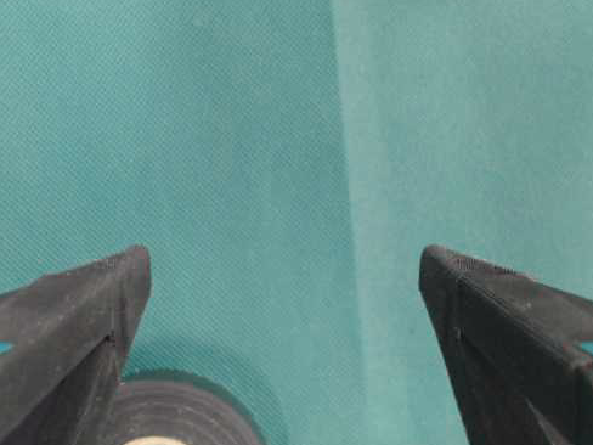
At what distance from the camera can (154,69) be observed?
0.24 m

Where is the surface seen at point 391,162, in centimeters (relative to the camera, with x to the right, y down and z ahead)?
(3.1, -1.9, 25.1)

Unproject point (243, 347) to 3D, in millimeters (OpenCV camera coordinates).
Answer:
(-17, 40, 245)

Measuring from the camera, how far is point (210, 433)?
225 millimetres

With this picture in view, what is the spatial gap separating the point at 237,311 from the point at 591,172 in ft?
0.41

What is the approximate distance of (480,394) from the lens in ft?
0.44

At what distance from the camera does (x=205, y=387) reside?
0.758 ft

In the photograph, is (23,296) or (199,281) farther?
(199,281)

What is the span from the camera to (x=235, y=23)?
0.25 metres

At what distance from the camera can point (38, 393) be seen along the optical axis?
0.369 feet

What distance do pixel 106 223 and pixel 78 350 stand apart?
119 millimetres

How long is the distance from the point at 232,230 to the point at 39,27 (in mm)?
89

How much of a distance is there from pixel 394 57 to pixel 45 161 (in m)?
0.12

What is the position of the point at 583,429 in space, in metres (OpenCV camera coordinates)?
(0.033, 0.024, 0.090)

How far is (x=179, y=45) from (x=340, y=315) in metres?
0.10

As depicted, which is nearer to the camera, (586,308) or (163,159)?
(586,308)

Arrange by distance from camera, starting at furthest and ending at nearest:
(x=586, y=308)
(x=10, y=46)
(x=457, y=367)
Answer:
(x=10, y=46) > (x=457, y=367) > (x=586, y=308)

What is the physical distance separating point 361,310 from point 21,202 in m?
0.11

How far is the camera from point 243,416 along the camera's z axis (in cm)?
22.9

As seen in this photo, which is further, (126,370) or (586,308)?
(126,370)

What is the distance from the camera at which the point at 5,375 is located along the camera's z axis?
0.10 m

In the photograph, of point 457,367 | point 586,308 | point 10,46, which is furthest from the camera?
point 10,46

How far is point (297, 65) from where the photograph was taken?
0.25m
